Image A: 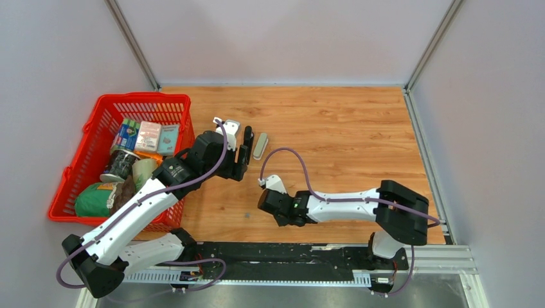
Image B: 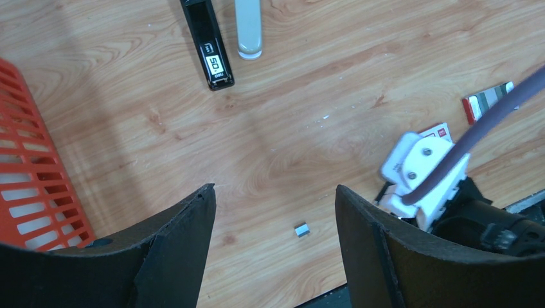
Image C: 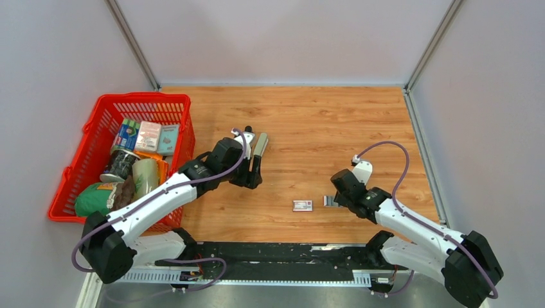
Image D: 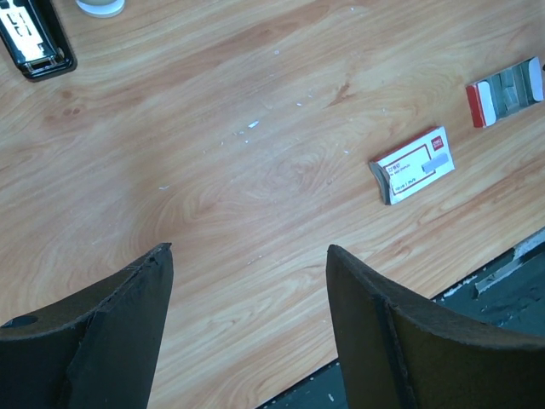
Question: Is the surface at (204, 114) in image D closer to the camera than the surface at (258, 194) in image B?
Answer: Yes.

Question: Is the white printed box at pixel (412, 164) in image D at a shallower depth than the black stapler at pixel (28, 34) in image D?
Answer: No.

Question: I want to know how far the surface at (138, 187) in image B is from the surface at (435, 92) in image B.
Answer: 40.2 cm.

